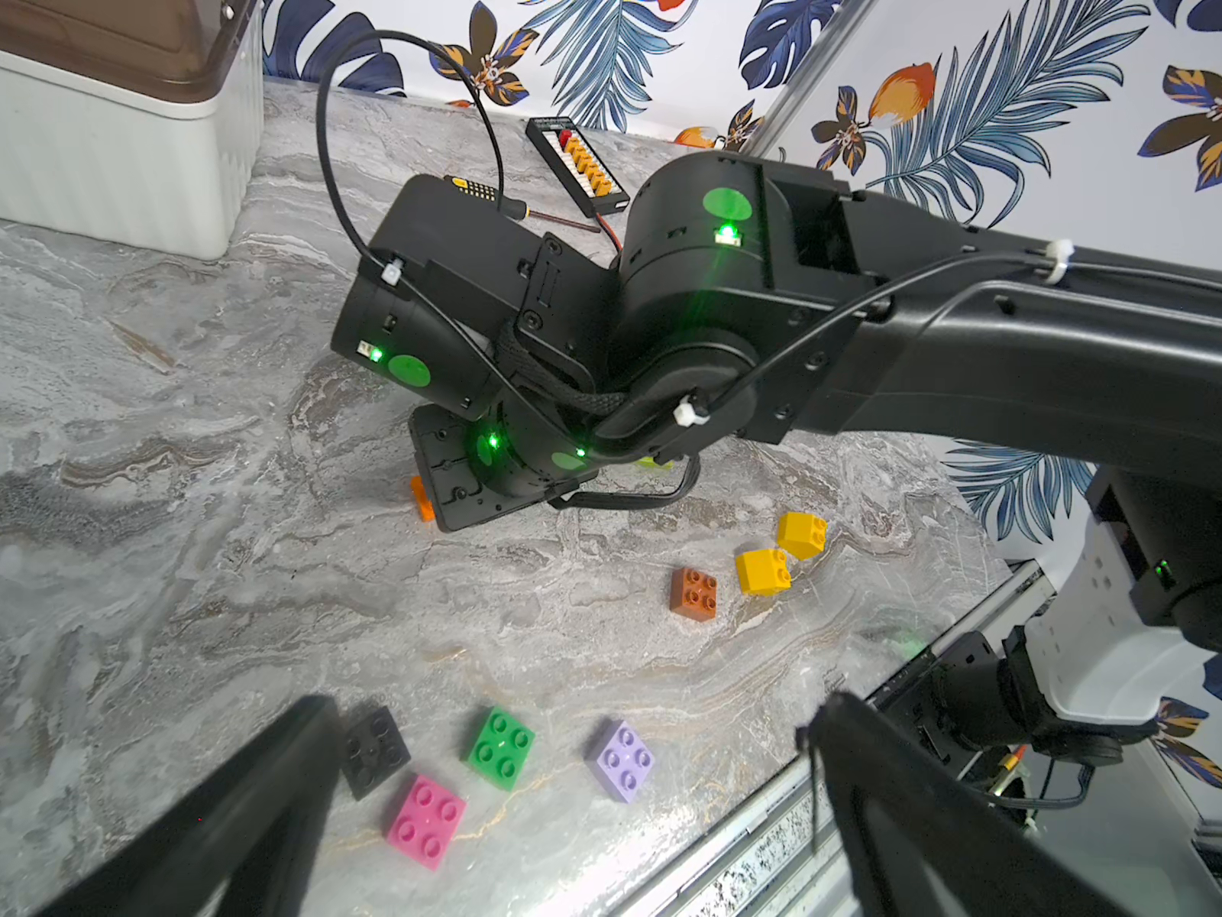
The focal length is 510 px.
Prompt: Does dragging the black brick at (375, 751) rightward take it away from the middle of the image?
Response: no

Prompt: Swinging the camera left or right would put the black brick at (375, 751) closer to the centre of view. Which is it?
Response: left

